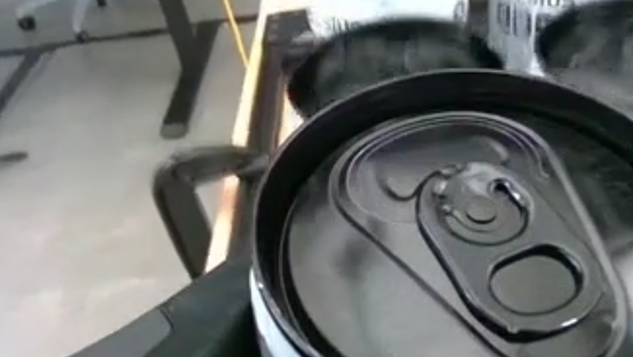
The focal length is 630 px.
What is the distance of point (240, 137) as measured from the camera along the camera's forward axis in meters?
0.472

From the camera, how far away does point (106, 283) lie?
159.2 cm

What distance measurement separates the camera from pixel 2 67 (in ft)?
8.413

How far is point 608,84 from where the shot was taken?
134mm

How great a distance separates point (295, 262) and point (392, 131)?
2.3cm

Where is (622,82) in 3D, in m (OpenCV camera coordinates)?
(0.069, -0.021, 0.134)

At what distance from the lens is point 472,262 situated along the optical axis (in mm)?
75

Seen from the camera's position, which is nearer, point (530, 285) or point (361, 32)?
point (530, 285)

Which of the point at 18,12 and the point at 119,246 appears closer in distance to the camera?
the point at 119,246

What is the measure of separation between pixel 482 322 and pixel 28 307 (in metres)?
1.683

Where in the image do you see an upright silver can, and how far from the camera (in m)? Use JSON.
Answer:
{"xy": [485, 246], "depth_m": 0.076}

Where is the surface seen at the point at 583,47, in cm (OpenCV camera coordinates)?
(6.5, -3.2, 14.5)

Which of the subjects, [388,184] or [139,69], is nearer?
[388,184]

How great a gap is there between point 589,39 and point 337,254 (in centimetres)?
10.3

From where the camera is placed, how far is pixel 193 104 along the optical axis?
212.4 cm

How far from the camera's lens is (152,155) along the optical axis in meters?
1.956

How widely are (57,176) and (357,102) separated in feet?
6.610

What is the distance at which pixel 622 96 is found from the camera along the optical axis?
0.130m
